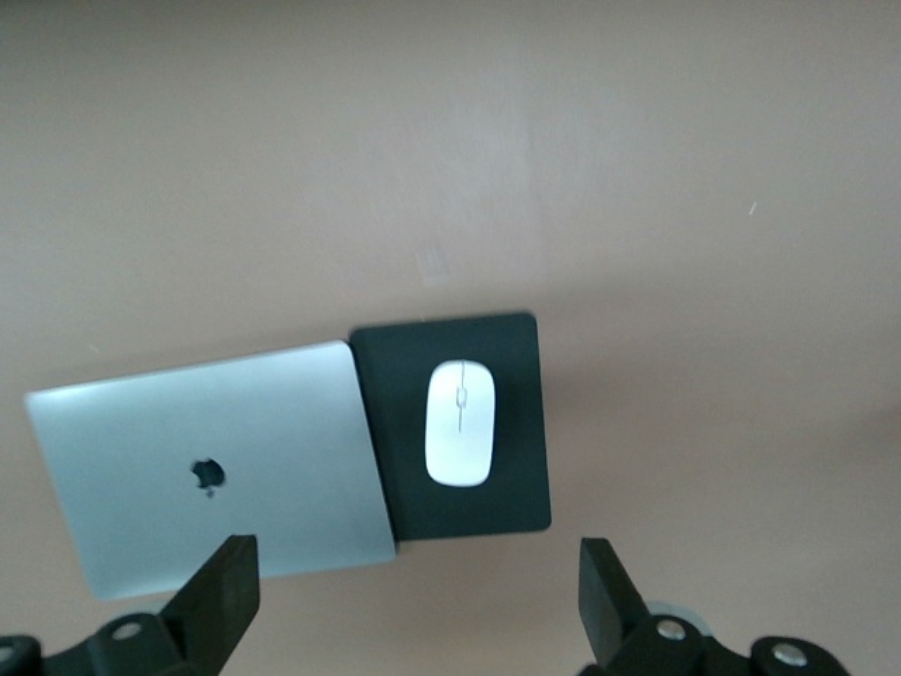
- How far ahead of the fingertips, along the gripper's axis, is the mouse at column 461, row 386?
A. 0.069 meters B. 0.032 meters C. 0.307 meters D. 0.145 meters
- C
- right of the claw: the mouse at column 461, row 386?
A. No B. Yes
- B
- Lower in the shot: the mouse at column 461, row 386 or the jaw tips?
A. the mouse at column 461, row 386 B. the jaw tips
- B
